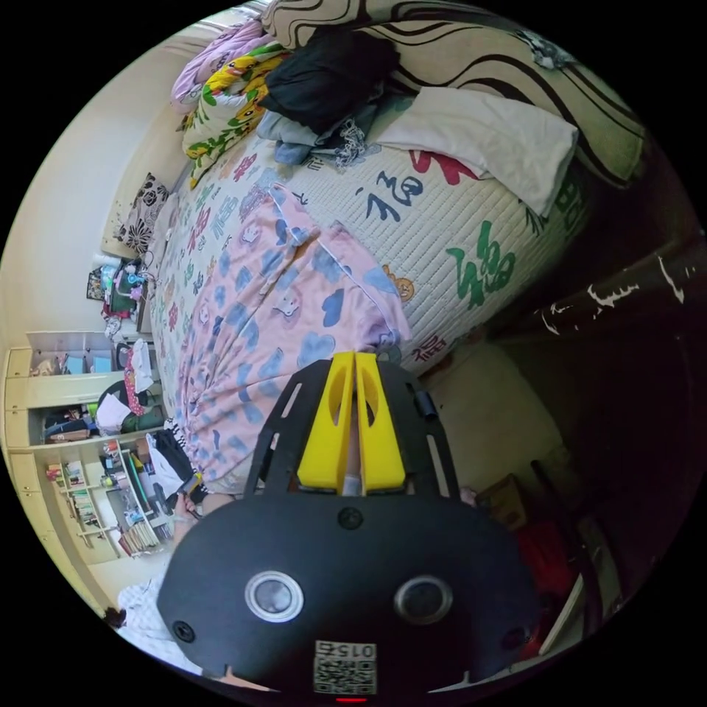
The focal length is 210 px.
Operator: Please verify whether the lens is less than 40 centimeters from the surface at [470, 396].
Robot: no
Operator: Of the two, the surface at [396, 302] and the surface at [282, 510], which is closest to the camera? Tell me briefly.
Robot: Closer: the surface at [282, 510]
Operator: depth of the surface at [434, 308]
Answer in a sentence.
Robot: I'd say 23.6 centimeters.
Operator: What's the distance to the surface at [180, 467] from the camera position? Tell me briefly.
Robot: Looks like 55.1 centimeters.
